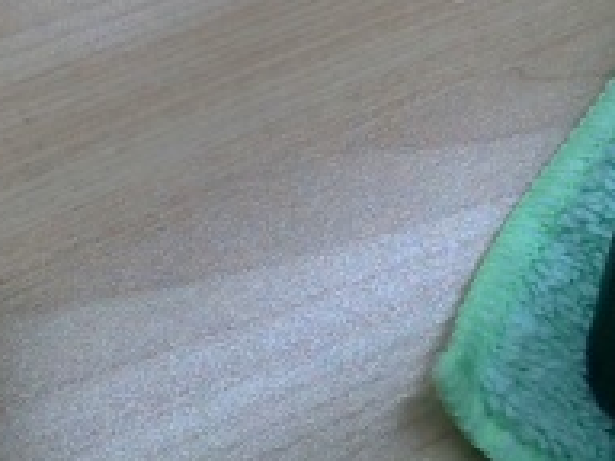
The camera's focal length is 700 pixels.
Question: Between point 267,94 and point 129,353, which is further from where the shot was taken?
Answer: point 267,94

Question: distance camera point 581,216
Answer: 10.3 cm

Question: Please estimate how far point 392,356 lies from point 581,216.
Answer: 3.3 cm

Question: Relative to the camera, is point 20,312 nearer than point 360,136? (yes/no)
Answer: yes

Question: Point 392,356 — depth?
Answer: 10.1 cm

